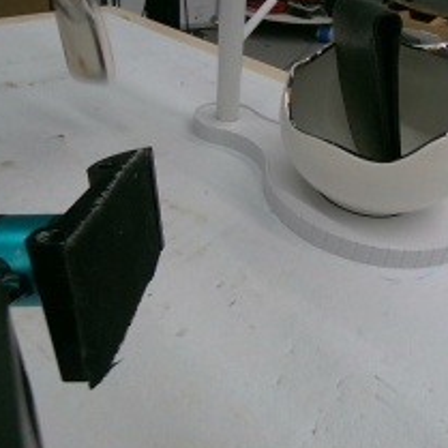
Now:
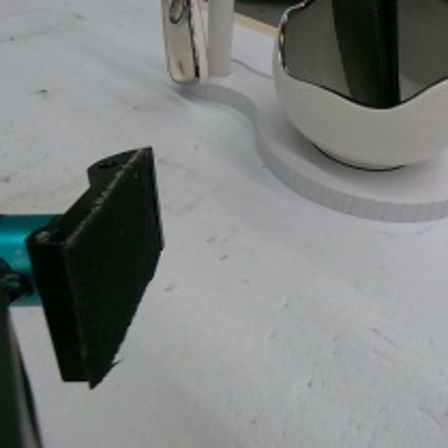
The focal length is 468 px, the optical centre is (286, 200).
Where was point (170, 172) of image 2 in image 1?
[181, 217]
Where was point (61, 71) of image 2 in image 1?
[77, 116]
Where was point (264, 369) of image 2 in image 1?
[271, 416]
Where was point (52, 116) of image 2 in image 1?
[69, 161]
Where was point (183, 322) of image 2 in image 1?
[193, 368]
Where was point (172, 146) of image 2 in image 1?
[183, 191]
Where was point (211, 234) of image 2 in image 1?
[220, 280]
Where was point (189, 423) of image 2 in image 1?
out of view
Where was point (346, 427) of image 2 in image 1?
out of view
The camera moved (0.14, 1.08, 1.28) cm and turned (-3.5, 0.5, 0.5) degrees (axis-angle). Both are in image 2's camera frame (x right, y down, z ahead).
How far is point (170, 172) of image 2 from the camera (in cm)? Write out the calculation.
Same point in image 1: (181, 217)
Lens distortion: small
Corrected for the turn = (181, 217) rotated by (3.5, -0.5, -0.5) degrees = (177, 189)
Parallax in y = 189 − 172 = 17 px
Pixels from centre = 189 − 200 = -11 px
Depth = (focal length × move down − pixels from centre × move ahead) ÷ parallax = (468 × 1.08 − (-11) × 1.28) ÷ 17 = (505.44 − (-14.08)) ÷ 17 = 519.52 ÷ 17 = 30.6 cm
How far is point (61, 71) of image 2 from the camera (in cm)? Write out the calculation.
Same point in image 1: (77, 116)
Lens distortion: small
Corrected for the turn = (77, 116) rotated by (3.5, -0.5, -0.5) degrees = (68, 88)
Parallax in y = 88 − 71 = 17 px
Pixels from centre = 88 − 200 = -112 px
Depth = (focal length × move down − pixels from centre × move ahead) ÷ parallax = (468 × 1.08 − (-112) × 1.28) ÷ 17 = (505.44 − (-143.36)) ÷ 17 = 648.8 ÷ 17 = 38.2 cm
